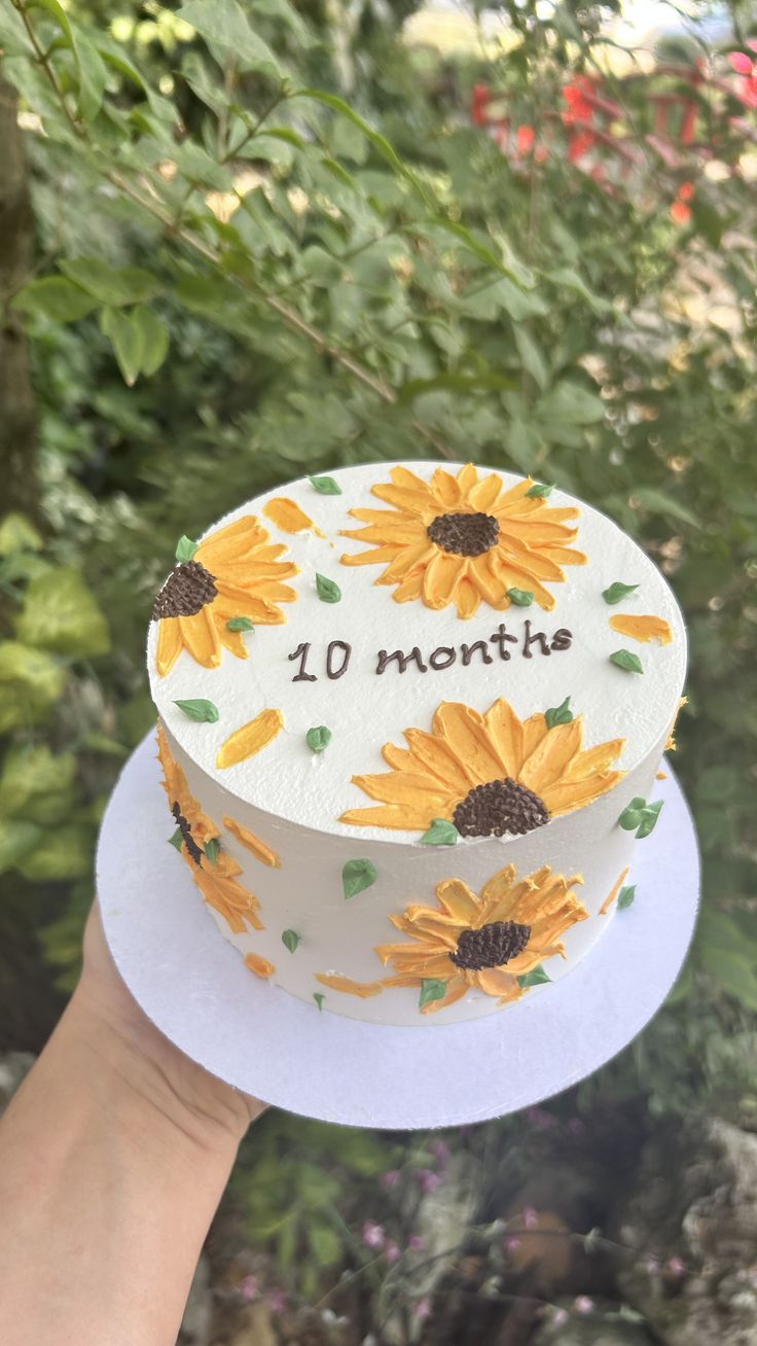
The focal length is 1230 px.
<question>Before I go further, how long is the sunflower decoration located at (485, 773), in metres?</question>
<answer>~0.072 metres</answer>
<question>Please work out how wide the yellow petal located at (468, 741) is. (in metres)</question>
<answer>~0.011 metres</answer>
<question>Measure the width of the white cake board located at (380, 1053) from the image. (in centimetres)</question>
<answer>~17.4 centimetres</answer>
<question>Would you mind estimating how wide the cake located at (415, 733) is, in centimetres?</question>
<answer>~14.8 centimetres</answer>
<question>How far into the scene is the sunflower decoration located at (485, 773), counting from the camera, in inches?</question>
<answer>~13.2 inches</answer>
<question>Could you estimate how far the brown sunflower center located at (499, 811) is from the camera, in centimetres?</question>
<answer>~32.6 centimetres</answer>
